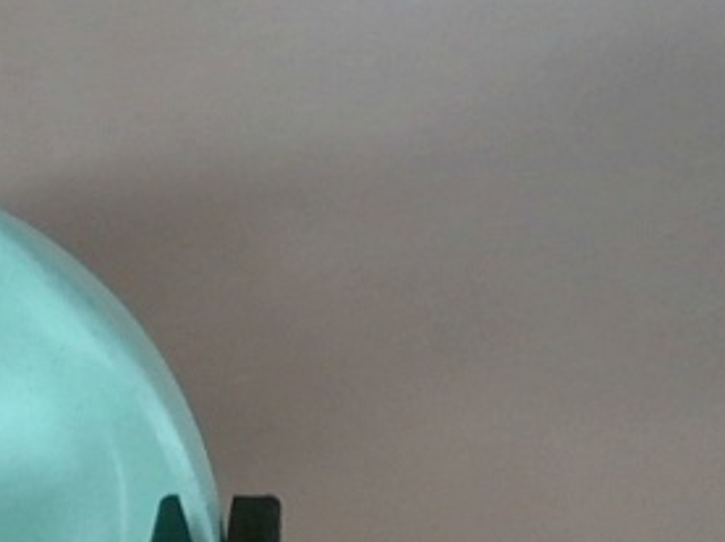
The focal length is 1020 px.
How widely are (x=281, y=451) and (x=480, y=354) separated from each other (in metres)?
0.084

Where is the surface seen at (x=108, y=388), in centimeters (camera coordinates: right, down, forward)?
(-4.8, 2.2, 19.1)

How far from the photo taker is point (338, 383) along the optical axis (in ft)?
1.273

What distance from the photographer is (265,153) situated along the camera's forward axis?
36.9 centimetres

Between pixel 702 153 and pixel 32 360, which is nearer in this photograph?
pixel 32 360

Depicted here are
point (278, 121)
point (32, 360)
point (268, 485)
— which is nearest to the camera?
point (32, 360)

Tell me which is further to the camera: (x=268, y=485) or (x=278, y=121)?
(x=268, y=485)

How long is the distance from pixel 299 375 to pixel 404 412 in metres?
0.042

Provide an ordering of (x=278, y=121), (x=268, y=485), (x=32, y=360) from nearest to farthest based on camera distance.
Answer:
(x=32, y=360) → (x=278, y=121) → (x=268, y=485)

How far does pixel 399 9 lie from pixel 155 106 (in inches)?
3.74

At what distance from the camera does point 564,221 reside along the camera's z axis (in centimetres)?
37.9

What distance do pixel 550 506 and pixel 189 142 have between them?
19.5 centimetres

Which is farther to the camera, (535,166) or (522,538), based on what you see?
(522,538)

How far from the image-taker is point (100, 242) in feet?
1.226

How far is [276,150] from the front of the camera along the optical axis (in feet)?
1.212

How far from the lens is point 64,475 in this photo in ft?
0.654

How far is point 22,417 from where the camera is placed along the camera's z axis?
0.197m

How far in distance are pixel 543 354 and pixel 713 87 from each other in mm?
115

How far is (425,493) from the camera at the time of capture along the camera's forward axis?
0.398 metres

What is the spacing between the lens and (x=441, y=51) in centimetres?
36.3

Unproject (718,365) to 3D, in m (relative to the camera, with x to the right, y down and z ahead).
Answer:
(0.132, 0.034, 0.393)

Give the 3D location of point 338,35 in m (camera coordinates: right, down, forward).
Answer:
(-0.009, -0.085, 0.361)

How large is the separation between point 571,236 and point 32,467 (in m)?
0.236
